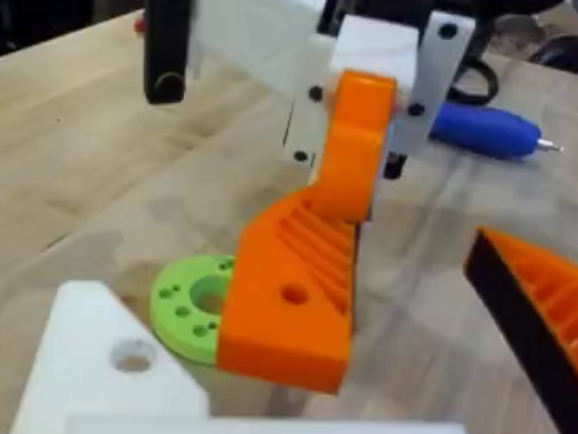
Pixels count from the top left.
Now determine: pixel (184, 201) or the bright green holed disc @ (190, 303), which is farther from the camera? pixel (184, 201)
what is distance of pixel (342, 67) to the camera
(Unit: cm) about 21.9 cm
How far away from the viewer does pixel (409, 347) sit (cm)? about 40.1 cm
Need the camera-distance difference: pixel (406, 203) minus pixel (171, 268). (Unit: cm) about 15.8 cm
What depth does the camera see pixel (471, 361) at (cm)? about 40.1 cm
